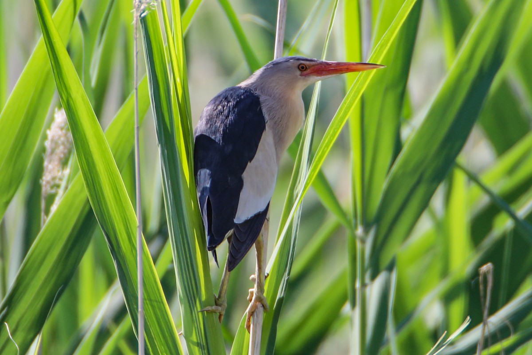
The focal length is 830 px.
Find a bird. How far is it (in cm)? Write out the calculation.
Position in the image: (251, 159)
Endpoints: (202, 309), (283, 58)
Size in the image = √((283 − 202)² + (309 − 58)²) = 264 px
Actual size ≈ 19.5 cm
Depth = focal length × actual size ÷ size in the image = 830 × 19.5 ÷ 264 = 61.3 cm
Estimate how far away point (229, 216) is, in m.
0.59
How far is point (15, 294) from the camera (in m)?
0.55
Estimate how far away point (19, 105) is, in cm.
57.5
